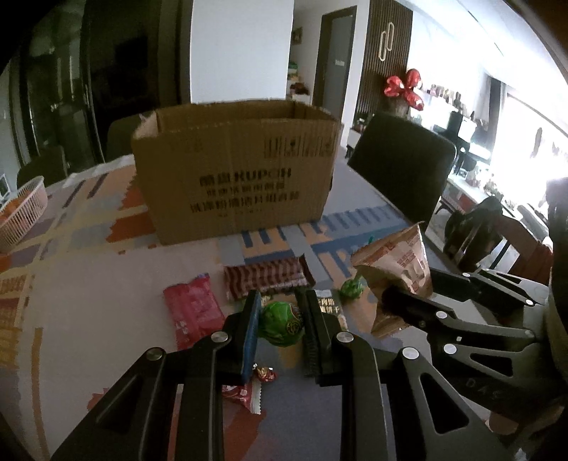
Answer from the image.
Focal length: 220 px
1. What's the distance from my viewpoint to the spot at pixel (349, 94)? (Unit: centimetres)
208
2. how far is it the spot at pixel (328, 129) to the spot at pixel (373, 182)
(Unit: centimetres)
60
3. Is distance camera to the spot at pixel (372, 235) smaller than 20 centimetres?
no
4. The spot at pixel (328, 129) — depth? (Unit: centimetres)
21
